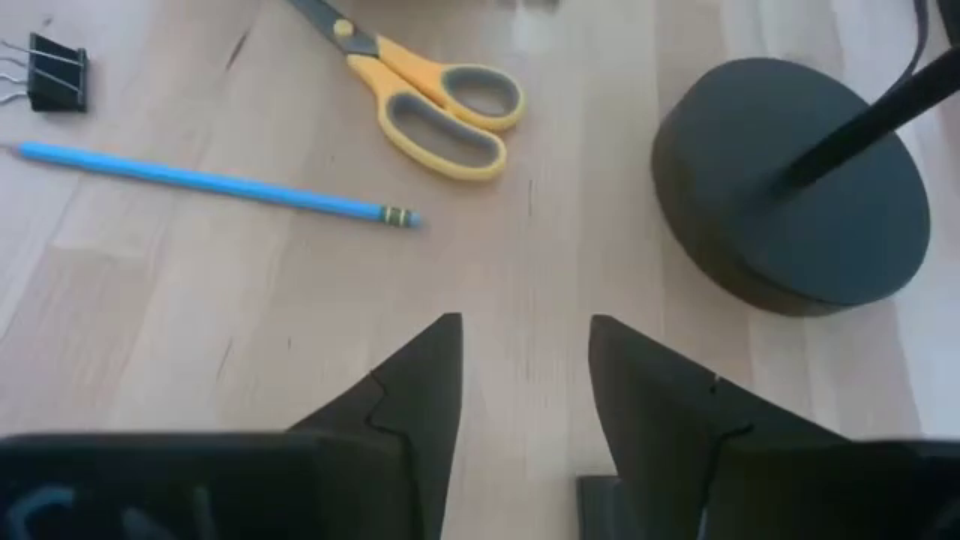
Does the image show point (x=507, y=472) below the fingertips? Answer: yep
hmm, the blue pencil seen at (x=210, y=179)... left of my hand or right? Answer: left
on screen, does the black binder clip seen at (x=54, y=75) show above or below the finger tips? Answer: above
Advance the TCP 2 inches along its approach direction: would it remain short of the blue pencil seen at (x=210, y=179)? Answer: yep
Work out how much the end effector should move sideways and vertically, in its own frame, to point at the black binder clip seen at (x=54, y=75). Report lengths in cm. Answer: left: 20.6 centimetres / up: 6.1 centimetres
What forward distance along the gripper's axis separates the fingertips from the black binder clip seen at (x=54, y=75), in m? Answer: 0.143 metres
